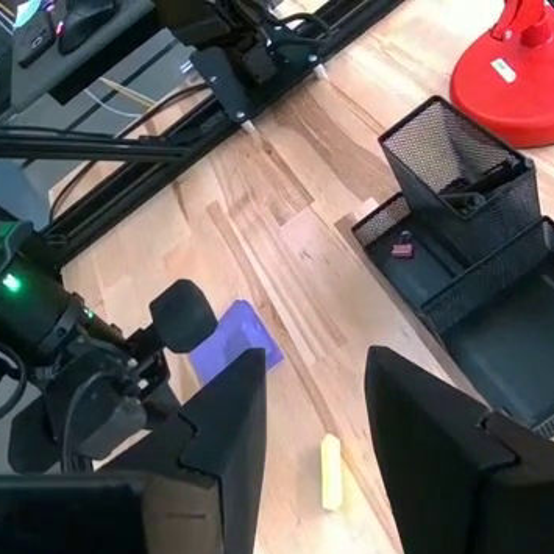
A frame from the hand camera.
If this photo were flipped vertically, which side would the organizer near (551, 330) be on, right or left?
right
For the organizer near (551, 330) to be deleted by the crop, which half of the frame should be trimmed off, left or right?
right
